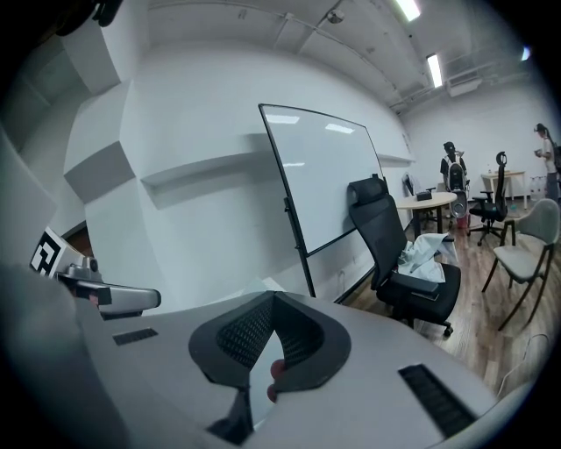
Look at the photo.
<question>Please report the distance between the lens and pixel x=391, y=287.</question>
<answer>66.9 centimeters</answer>
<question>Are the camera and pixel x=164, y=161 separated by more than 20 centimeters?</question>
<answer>Yes</answer>
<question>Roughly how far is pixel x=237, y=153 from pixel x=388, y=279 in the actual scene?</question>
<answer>127.9 centimeters</answer>
